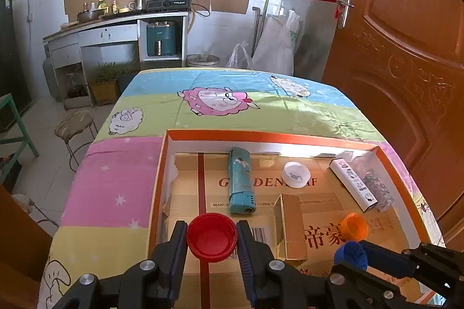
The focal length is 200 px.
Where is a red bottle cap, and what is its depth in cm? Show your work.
Pixel: (211, 236)
Opposite edges: (211, 212), (211, 262)
Apparent span = 262 − 212 = 50 px
Physical span ≈ 3.0 cm
Depth = focal length × physical span / apparent span = 200 × 3.0 / 50 = 12.0 cm
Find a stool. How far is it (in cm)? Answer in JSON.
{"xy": [77, 123], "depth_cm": 89.1}
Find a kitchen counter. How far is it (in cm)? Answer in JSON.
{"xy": [116, 29], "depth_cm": 103.6}
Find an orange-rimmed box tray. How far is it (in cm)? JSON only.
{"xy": [268, 137], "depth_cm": 21.8}
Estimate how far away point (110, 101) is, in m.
1.497
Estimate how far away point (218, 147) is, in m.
0.223
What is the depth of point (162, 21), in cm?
116.3
